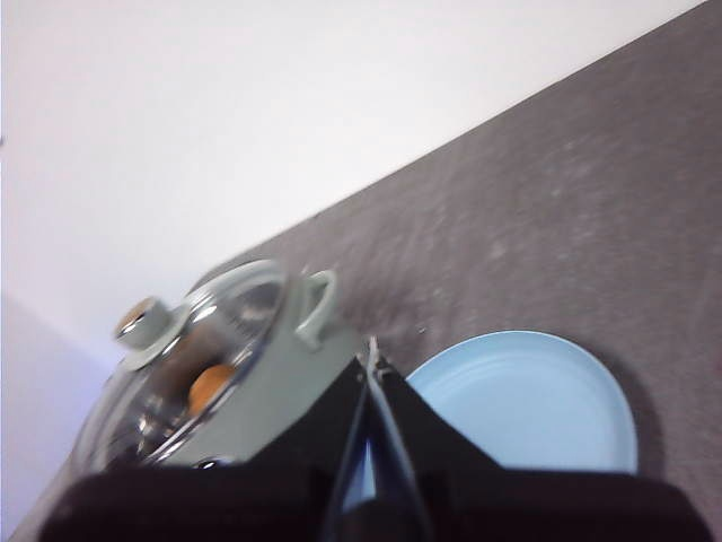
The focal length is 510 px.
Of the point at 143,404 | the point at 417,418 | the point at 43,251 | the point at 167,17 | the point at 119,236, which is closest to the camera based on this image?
the point at 417,418

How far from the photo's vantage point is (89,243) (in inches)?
47.66

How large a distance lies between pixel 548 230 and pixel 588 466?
0.805 ft

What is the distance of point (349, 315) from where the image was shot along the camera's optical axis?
608 mm

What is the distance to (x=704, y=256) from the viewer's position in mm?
354

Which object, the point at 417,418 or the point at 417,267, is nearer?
the point at 417,418

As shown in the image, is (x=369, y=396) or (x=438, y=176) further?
(x=438, y=176)

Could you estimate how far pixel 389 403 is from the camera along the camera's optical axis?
0.100m

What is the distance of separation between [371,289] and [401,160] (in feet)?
1.095

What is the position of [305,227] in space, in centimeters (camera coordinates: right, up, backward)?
(-12.2, 7.9, -95.3)

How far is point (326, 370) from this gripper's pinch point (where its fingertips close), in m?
0.271

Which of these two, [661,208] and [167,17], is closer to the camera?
[661,208]

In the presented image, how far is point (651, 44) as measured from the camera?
618 mm

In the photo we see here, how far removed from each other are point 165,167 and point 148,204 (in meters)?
0.121

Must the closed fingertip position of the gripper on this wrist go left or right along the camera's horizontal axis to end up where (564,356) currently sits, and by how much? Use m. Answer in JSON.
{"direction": "right", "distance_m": 0.132}

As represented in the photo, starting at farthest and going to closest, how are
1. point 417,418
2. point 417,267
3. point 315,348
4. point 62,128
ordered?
point 62,128 → point 417,267 → point 315,348 → point 417,418

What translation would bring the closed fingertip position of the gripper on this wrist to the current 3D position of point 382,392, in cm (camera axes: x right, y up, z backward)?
(0.3, 0.0, 2.8)

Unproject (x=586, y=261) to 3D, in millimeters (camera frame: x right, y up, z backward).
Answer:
(179, 7, -424)

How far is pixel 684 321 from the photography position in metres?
0.328

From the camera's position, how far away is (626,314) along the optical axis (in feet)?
1.183

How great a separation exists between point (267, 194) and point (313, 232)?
0.494 feet

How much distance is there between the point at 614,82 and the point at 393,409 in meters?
0.637

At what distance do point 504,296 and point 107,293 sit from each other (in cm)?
117.8

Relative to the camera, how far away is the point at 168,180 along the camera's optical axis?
1.027 m

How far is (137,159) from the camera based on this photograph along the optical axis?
1.013 metres

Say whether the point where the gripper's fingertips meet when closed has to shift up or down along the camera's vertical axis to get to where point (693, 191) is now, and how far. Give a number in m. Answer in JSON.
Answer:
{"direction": "up", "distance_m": 0.088}

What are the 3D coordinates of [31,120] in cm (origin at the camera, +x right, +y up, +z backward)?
(-67.1, 29.5, -100.8)
